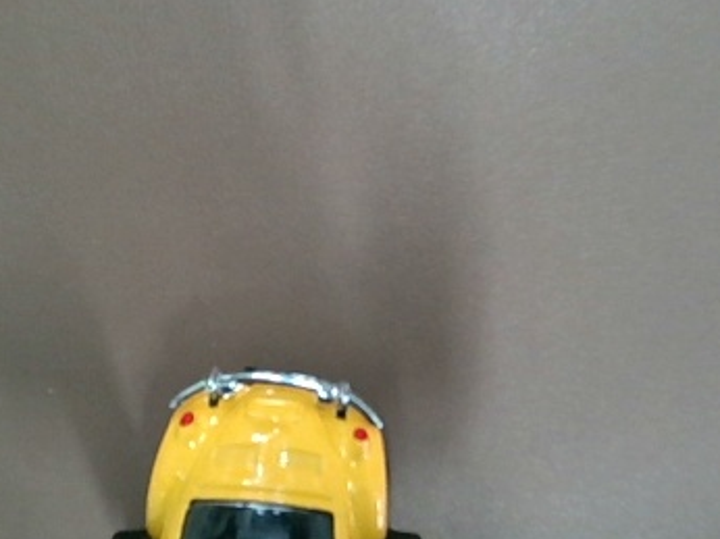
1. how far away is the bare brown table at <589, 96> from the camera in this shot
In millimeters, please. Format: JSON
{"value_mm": 161}
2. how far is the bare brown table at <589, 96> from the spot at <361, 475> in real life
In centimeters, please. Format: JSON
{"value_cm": 8.6}
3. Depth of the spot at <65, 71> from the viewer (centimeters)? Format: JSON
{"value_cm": 15.8}
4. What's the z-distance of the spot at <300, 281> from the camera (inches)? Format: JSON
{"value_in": 6.5}
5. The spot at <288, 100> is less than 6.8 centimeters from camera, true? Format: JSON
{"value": false}
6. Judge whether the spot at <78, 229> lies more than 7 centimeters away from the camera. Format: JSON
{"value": true}
